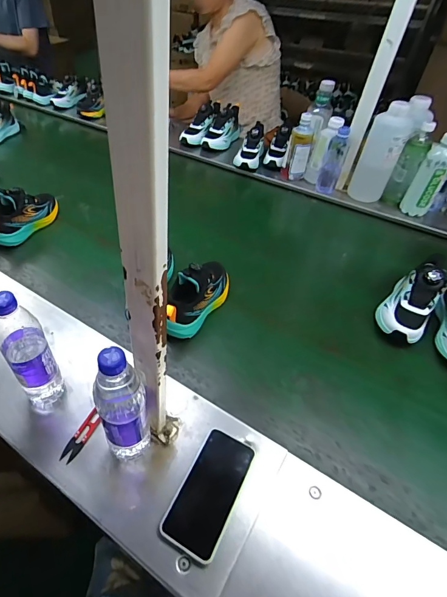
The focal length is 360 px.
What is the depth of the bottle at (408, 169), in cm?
100.4
